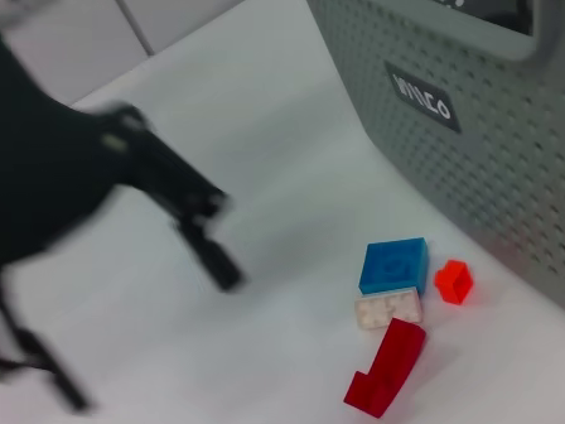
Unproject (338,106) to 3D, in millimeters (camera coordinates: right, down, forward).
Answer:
(40, -76, 547)

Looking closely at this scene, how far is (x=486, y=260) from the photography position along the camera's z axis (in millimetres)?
392

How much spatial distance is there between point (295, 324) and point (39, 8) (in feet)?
1.392

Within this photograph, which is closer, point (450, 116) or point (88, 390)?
point (450, 116)

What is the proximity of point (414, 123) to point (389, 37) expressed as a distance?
5.2cm

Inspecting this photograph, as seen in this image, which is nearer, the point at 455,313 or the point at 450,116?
the point at 450,116

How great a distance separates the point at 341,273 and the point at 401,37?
0.156 metres

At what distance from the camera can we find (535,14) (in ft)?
0.697

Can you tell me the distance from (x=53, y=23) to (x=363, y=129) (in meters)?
0.336

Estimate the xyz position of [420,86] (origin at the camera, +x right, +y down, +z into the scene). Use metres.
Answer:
(0.059, -0.054, 0.327)

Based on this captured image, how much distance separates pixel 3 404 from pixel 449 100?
1.064 feet

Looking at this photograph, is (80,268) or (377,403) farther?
(80,268)

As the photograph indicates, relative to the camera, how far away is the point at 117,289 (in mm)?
497

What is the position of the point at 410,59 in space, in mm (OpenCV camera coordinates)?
(54, -64, 322)

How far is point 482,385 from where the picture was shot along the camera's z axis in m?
0.343

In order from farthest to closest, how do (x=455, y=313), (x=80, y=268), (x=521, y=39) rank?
(x=80, y=268)
(x=455, y=313)
(x=521, y=39)

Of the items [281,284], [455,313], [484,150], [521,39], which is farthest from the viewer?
[281,284]

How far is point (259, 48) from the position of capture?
66.4 centimetres

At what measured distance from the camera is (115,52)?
0.728 meters

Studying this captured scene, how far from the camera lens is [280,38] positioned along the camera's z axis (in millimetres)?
661

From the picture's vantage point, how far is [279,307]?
16.85 inches

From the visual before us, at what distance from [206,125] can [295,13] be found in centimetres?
15.3

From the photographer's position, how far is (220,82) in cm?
64.8
